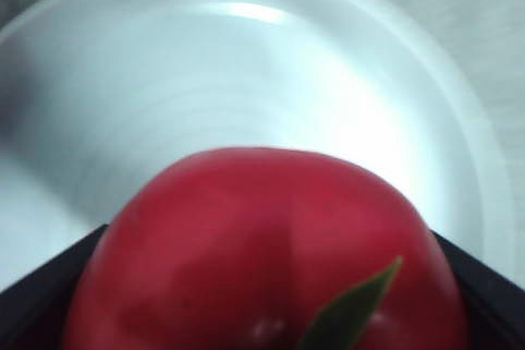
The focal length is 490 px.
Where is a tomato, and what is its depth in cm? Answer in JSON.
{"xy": [215, 268], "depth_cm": 7.0}
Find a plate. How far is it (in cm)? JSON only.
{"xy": [167, 56], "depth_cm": 16.1}
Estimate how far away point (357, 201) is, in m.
0.08
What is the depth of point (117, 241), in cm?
8.0
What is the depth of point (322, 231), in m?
0.07
